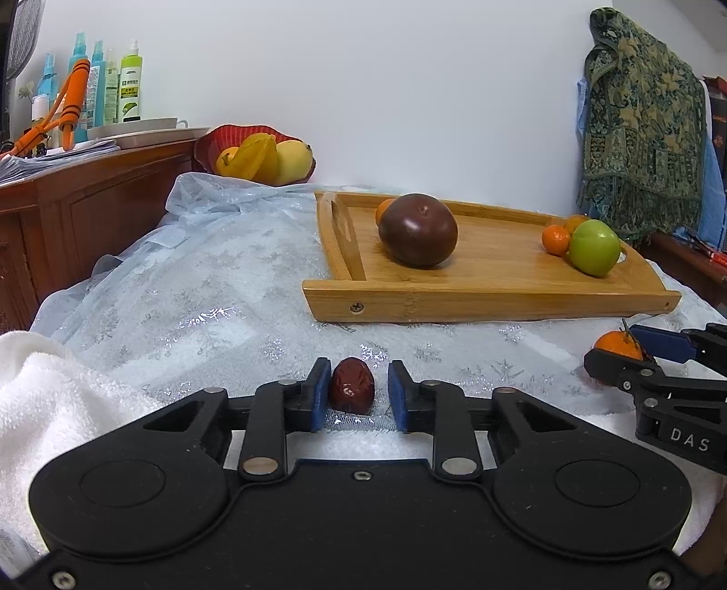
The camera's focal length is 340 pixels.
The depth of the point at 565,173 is 76.2 cm.
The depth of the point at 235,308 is 21.6 cm.
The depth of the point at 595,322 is 22.9 cm.
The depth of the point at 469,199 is 77.8 cm.
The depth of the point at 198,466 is 5.5 cm.
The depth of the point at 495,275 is 27.6 cm.
